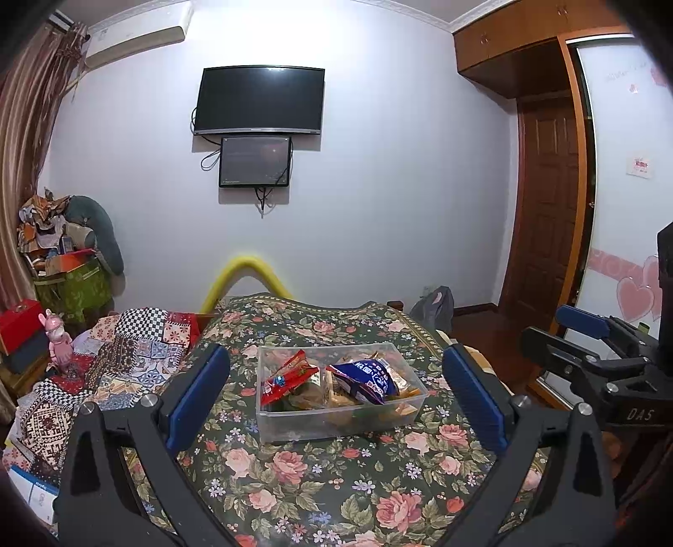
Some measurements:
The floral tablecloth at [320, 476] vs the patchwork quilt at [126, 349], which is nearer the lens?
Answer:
It's the floral tablecloth.
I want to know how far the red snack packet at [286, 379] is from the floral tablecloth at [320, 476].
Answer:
Approximately 0.146 m.
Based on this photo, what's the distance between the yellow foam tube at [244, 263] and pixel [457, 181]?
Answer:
My estimate is 1.583 m.
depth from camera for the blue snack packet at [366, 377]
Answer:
It's about 0.315 m away.
